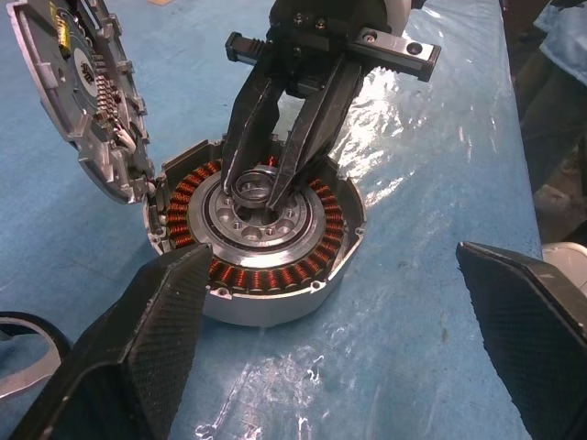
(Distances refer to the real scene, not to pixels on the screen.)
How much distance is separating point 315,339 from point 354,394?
0.026m

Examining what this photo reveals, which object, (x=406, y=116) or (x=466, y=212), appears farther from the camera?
(x=406, y=116)

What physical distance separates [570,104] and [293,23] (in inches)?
39.66

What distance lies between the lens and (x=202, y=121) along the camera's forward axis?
0.788 ft

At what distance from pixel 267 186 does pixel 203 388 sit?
0.084 m

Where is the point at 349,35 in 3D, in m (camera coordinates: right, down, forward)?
(0.021, -0.076, 0.145)

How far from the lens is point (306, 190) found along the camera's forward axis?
16.8 centimetres

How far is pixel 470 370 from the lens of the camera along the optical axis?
0.153 metres

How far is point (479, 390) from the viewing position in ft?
0.489

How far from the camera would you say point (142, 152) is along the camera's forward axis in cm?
14.6

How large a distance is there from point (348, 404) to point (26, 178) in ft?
0.629

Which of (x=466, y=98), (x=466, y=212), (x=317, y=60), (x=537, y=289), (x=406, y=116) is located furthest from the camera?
(x=466, y=98)

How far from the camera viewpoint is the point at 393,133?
26.4 cm

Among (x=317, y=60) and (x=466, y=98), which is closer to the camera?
(x=317, y=60)

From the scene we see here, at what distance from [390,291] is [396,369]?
0.121ft

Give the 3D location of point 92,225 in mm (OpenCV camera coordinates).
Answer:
(-99, 1, 172)

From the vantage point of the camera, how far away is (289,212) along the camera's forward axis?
0.519ft

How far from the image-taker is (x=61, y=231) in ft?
0.550

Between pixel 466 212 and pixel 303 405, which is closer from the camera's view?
pixel 303 405

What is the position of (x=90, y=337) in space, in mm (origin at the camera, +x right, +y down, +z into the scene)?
(-36, 20, 62)

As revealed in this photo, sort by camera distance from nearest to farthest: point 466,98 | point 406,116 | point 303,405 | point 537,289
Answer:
point 537,289 → point 303,405 → point 406,116 → point 466,98

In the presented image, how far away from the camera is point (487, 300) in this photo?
0.085 m

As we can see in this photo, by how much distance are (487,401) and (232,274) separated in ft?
0.379
